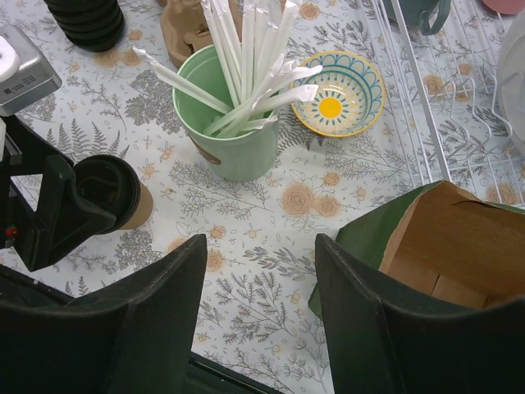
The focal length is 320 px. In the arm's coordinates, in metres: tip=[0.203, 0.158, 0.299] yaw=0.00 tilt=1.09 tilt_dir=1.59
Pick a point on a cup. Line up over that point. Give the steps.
Cup: pixel (239, 159)
Spot straight below the gripper: (269, 261)
Error right in the image ≈ -0.031 m
Error up in the image ≈ 0.106 m
Image right, in the arm's axes = (cos(yaw), sin(yaw)) = (cos(0.00), sin(0.00)) = (1.000, 0.000)
Image up, in the arm's axes = (-sin(yaw), cos(yaw)) = (0.000, 1.000)
Move = error right × image right + error up × image up = -0.031 × (1.000, 0.000) + 0.106 × (0.000, 1.000) = (-0.031, 0.106) m
Goal = tip + move = (0.203, 0.158) + (-0.031, 0.106) = (0.172, 0.264) m
Length of the move = √((-0.031)² + 0.106²) = 0.110 m
Lined up before moving (within 0.02 m)? 0.110 ≥ 0.02, so no
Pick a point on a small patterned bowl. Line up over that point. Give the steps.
Small patterned bowl: pixel (347, 106)
Spot straight below the gripper: (269, 261)
Error right in the image ≈ 0.110 m
Error up in the image ≈ 0.216 m
Image right, in the arm's axes = (cos(yaw), sin(yaw)) = (cos(0.00), sin(0.00)) = (1.000, 0.000)
Image up, in the arm's axes = (-sin(yaw), cos(yaw)) = (0.000, 1.000)
Move = error right × image right + error up × image up = 0.110 × (1.000, 0.000) + 0.216 × (0.000, 1.000) = (0.110, 0.216) m
Goal = tip + move = (0.203, 0.158) + (0.110, 0.216) = (0.313, 0.374) m
Length of the move = √(0.110² + 0.216²) = 0.242 m
Lined up before moving (within 0.02 m)? 0.242 ≥ 0.02, so no
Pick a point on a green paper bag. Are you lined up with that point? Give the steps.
Green paper bag: pixel (453, 245)
Spot straight below the gripper: (269, 261)
Error right in the image ≈ 0.174 m
Error up in the image ≈ 0.010 m
Image right, in the arm's axes = (cos(yaw), sin(yaw)) = (cos(0.00), sin(0.00)) = (1.000, 0.000)
Image up, in the arm's axes = (-sin(yaw), cos(yaw)) = (0.000, 1.000)
Move = error right × image right + error up × image up = 0.174 × (1.000, 0.000) + 0.010 × (0.000, 1.000) = (0.174, 0.010) m
Goal = tip + move = (0.203, 0.158) + (0.174, 0.010) = (0.377, 0.168) m
Length of the move = √(0.174² + 0.010²) = 0.174 m
Lined up (within 0.02 m)? 0.174 ≥ 0.02, so no
